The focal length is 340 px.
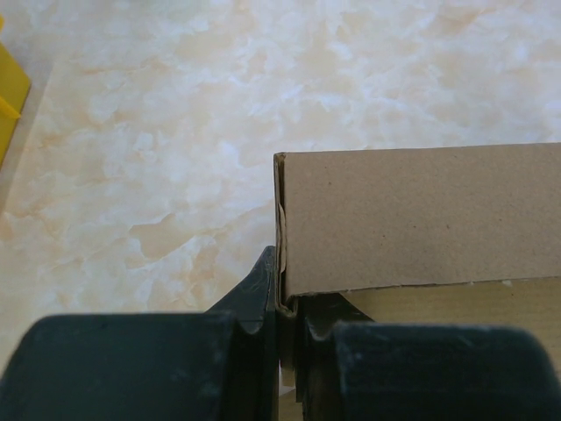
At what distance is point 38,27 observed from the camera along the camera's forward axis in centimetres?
31.1

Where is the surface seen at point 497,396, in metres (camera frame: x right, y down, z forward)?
(0.018, 0.016, 0.029)

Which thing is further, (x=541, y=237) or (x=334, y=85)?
(x=334, y=85)

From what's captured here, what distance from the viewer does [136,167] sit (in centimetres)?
24.7

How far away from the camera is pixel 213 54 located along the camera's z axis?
29.2 cm

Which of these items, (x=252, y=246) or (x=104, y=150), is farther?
(x=104, y=150)

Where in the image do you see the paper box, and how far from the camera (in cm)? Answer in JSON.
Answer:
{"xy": [422, 220], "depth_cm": 9.0}

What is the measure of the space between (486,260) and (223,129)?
21.5cm

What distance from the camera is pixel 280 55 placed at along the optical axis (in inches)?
11.41

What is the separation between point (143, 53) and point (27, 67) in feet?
0.324

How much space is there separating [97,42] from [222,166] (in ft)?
0.584

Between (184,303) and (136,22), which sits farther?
(136,22)

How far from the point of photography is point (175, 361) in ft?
0.103

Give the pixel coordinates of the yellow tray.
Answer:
[9, 105]

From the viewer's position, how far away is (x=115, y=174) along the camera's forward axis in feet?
0.803

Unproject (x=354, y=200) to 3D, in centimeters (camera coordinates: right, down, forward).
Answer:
(1.9, -0.3, 9.5)

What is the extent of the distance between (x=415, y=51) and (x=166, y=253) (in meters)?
0.258

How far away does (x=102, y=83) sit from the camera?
0.921 ft

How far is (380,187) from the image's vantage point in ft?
0.321
